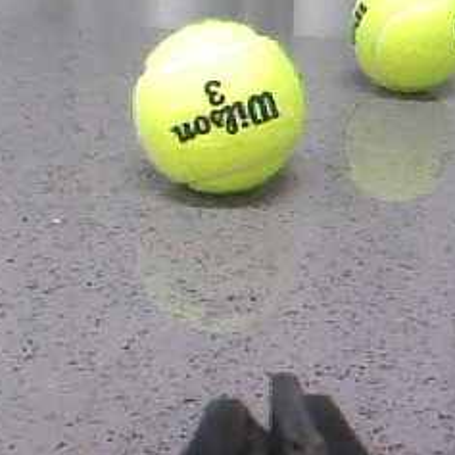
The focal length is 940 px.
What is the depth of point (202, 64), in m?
0.368
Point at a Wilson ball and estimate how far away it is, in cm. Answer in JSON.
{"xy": [219, 106], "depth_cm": 36.5}
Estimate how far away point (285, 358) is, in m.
0.284
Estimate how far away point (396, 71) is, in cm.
52.0
